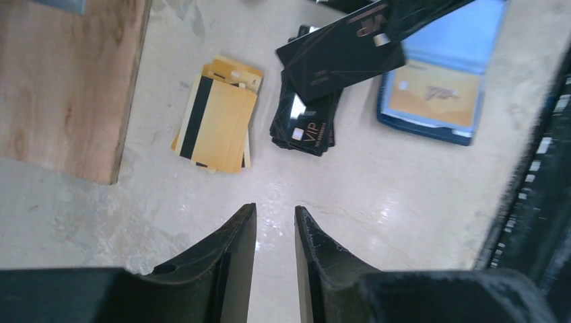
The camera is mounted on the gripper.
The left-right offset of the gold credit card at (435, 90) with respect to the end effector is 15.2cm to the right.
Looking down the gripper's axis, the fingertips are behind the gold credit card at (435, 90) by 16.3cm.
